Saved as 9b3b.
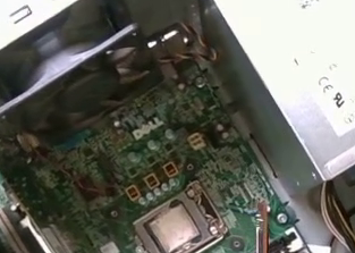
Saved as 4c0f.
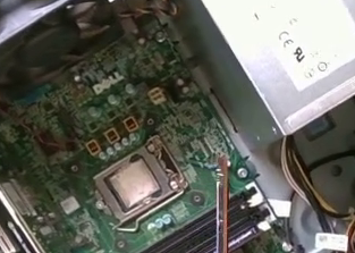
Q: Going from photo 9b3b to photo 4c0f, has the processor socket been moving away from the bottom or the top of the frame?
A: The bottom.
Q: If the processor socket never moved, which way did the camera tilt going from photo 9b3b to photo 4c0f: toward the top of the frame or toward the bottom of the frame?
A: Toward the bottom of the frame.
